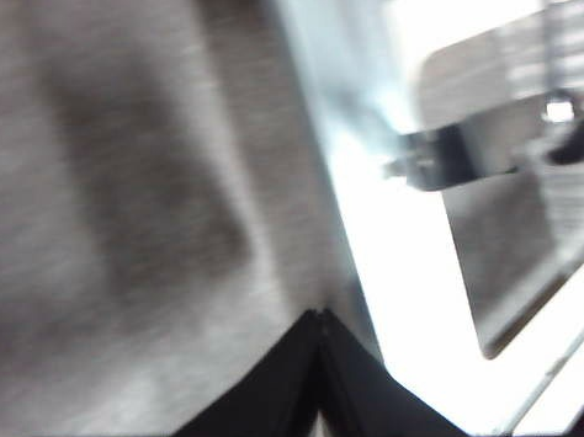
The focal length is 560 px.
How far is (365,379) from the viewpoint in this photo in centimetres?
9.4

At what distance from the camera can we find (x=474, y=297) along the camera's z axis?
0.213 metres

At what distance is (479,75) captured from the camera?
209 millimetres

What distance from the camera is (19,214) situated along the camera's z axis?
121mm

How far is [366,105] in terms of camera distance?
5.02 inches

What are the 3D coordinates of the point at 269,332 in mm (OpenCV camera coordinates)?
(-7, 34, 164)

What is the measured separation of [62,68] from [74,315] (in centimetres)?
5.5

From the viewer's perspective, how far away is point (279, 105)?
6.35 inches

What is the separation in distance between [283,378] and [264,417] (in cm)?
1.3

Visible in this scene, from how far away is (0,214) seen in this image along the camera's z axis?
0.119m

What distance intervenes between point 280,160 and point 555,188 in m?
0.150

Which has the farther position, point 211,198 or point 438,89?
point 438,89

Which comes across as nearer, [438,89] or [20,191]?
[20,191]

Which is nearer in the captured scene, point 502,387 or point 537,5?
point 502,387

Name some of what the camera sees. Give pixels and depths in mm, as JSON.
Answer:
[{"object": "oven door", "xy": [492, 289], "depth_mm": 220}, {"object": "grey bench", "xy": [100, 227], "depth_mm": 132}]

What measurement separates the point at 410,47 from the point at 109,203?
0.289ft

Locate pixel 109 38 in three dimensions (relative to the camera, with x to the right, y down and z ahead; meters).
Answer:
(-0.042, -0.041, 0.131)

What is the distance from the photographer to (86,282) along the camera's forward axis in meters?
0.131
